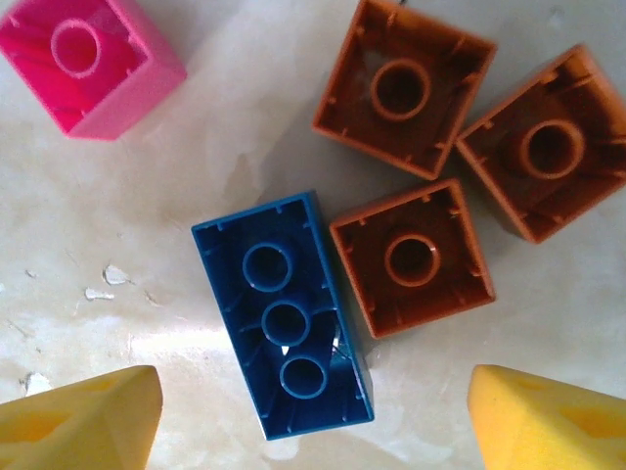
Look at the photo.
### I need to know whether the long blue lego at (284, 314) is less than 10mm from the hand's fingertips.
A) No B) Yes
A

